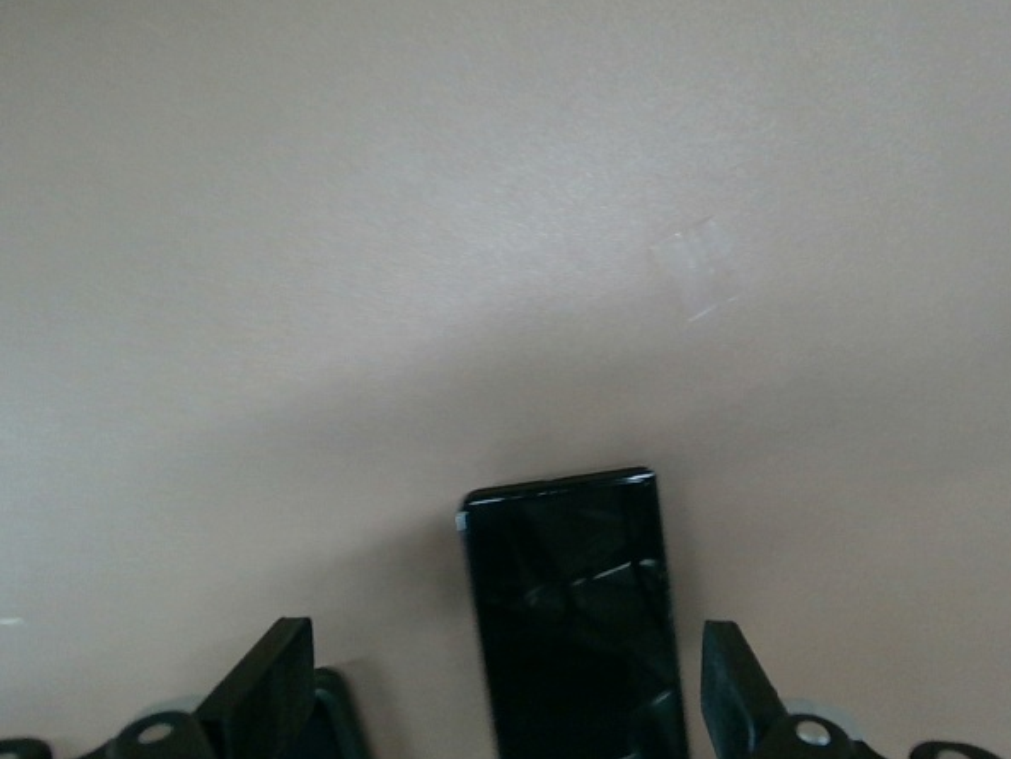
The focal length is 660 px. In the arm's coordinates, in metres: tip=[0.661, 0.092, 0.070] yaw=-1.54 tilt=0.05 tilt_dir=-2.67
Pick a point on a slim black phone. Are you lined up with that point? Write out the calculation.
Slim black phone: pixel (566, 556)
Where the gripper would land: (517, 541)
Offset right in the picture ~ 0.017 m
Offset up in the picture ~ -0.006 m
Picture right, in the arm's axes = (cos(yaw), sin(yaw)) = (cos(-1.54), sin(-1.54)) = (0.031, -1.000)
Picture up, in the arm's axes = (-sin(yaw), cos(yaw)) = (1.000, 0.031)
Move = offset right * picture right + offset up * picture up = 0.017 * (0.031, -1.000) + (-0.006) * (1.000, 0.031) = (-0.005, -0.017) m
Goal = tip + move = (0.661, 0.092) + (-0.005, -0.017) = (0.656, 0.075) m
Distance to move = sqrt((-0.005)**2 + (-0.017)**2) = 0.018 m
Lined up (within 0.02 m)? 0.018 < 0.02, so yes
